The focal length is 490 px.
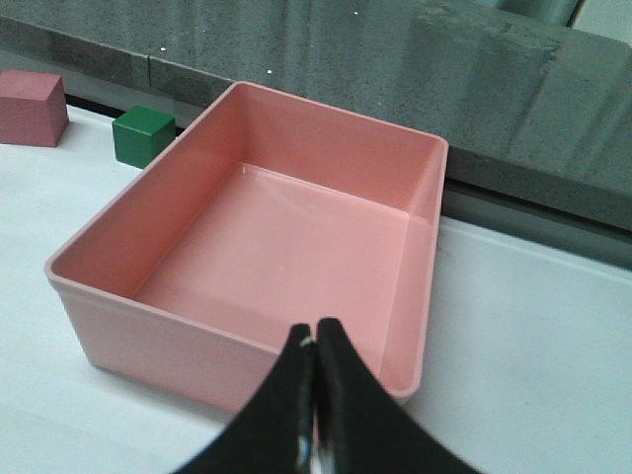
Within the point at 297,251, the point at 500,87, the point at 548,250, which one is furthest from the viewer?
the point at 500,87

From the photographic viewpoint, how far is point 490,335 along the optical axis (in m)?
0.457

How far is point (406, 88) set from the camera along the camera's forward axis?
62.0 centimetres

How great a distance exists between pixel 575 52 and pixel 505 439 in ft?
2.433

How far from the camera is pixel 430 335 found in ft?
1.458

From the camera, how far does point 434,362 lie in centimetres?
42.2

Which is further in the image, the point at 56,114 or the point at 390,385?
the point at 56,114

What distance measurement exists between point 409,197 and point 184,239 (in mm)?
256

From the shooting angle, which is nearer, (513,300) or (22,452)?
(22,452)

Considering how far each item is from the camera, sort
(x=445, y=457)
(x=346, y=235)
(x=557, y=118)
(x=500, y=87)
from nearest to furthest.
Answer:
(x=445, y=457), (x=346, y=235), (x=557, y=118), (x=500, y=87)

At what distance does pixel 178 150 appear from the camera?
428mm

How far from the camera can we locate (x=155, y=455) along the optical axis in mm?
324

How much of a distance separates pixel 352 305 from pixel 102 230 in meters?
0.223

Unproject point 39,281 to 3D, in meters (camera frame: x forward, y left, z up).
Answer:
(0.415, 0.231, -0.048)

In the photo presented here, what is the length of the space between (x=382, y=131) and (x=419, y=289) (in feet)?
0.693

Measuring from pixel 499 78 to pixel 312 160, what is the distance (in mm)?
330

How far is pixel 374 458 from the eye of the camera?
63mm

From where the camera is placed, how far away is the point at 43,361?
361 millimetres

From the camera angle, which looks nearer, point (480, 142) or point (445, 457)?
point (445, 457)

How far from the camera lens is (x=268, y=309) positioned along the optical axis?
0.428 m

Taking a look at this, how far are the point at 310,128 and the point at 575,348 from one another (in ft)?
1.127

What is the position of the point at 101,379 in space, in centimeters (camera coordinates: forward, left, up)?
(35.7, 15.4, -11.2)

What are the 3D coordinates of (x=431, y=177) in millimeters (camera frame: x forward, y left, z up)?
(512, -124, 51)
